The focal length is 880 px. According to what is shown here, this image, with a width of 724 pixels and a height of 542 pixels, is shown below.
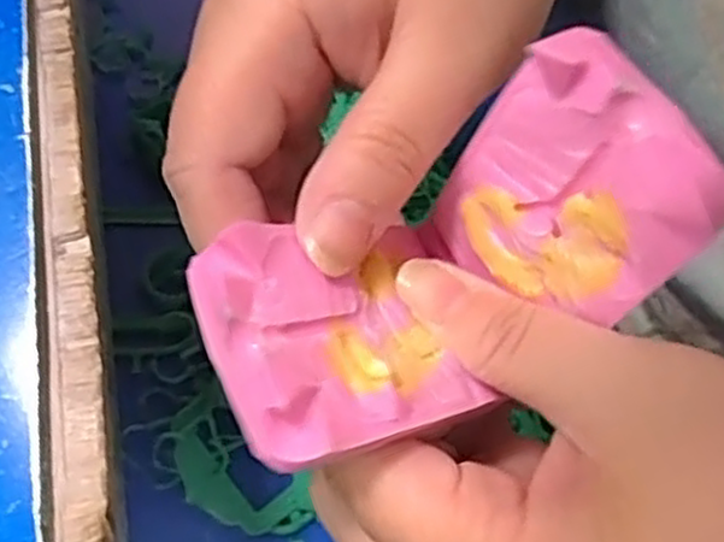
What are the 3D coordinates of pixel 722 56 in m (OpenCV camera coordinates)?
(0.088, -0.052, 0.219)

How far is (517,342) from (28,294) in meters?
0.10

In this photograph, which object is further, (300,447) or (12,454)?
(12,454)

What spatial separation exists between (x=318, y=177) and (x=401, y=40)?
0.03 metres

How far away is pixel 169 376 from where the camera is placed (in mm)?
315

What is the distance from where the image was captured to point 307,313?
16.4cm

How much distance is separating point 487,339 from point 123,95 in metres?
0.23

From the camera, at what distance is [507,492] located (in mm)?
166

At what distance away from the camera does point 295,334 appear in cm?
16.0

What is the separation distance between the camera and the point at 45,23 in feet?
0.68

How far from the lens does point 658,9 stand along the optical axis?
0.24 meters

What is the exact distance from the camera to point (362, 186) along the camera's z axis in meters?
0.17

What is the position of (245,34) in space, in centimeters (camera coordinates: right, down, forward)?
(-2.2, -4.5, 16.7)

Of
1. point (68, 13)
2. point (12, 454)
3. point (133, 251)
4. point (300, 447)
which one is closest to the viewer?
point (300, 447)

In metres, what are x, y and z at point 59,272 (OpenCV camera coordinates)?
(-0.066, 0.000, 0.189)

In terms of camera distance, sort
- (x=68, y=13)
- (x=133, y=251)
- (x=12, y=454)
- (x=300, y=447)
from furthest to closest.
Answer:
(x=133, y=251)
(x=68, y=13)
(x=12, y=454)
(x=300, y=447)

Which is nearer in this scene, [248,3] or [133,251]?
[248,3]

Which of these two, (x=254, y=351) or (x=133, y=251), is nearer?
(x=254, y=351)

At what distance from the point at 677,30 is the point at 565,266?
0.10 meters

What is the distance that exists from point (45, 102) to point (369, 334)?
0.312 ft

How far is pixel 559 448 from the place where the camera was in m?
0.17

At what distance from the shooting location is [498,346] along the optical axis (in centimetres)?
17.3

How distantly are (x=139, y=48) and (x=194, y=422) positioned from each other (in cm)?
15.8
